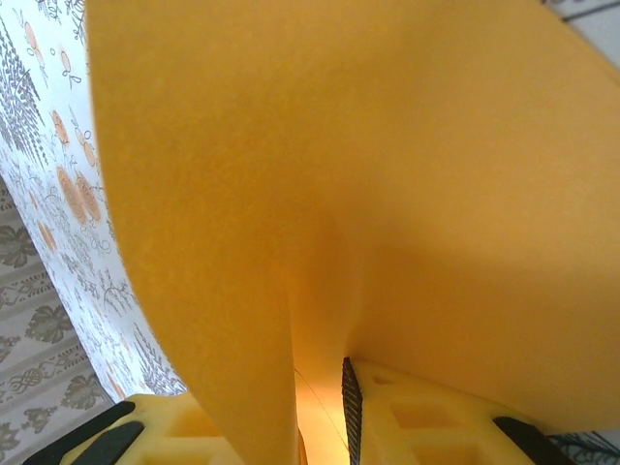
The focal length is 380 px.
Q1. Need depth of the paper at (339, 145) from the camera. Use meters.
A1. About 0.07 meters from the camera.

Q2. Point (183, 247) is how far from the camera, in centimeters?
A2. About 6 centimeters.

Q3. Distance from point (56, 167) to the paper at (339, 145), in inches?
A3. About 10 inches apart.

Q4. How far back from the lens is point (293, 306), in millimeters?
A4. The camera is 88 millimeters from point (293, 306).

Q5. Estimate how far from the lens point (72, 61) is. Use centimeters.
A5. Roughly 15 centimeters.

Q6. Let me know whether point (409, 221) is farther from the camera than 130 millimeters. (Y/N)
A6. N

